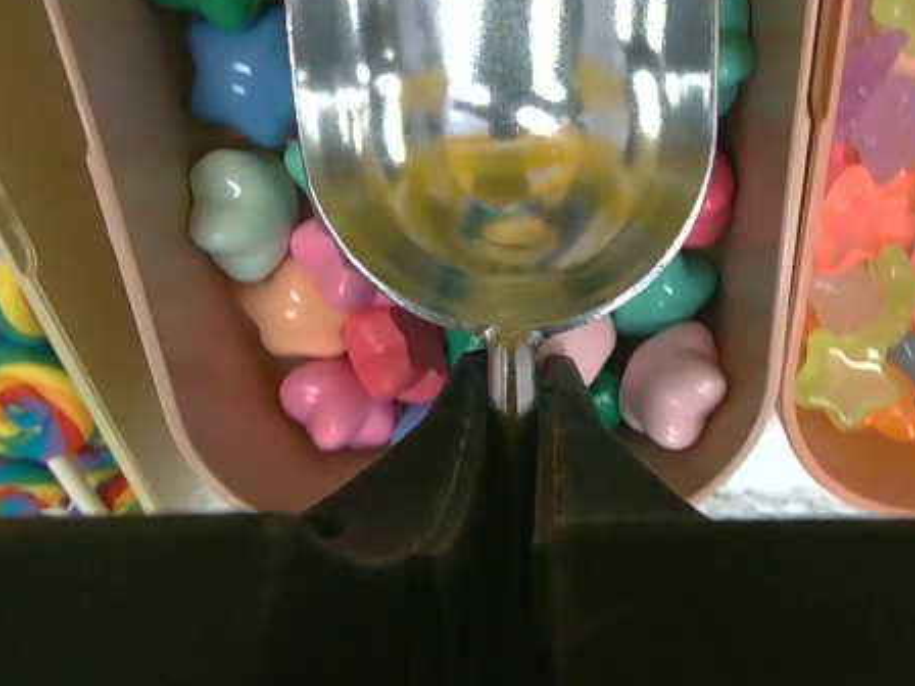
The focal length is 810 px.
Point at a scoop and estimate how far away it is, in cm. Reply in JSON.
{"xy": [503, 76], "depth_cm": 11.5}
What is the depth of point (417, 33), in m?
0.11
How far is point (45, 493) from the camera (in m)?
0.15
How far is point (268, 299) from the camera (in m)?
0.14
